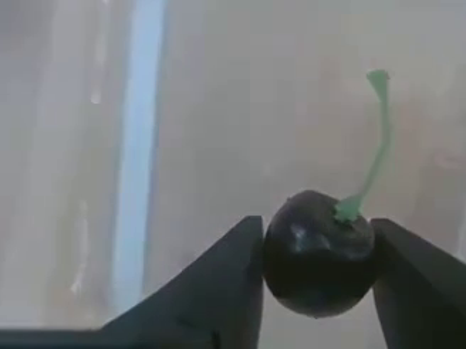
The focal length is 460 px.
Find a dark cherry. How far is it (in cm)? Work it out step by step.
Position in the image: (317, 251)
Edges: (287, 306), (341, 221)
Size in pixels = sqrt((341 - 287)**2 + (306 - 221)**2) = 101 px
True size ~ 2.1 cm
Depth = focal length * true size / size in pixels = 460 * 2.1 / 101 = 9.6 cm
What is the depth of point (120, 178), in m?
0.16
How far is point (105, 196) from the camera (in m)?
0.17
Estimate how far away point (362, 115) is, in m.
0.14
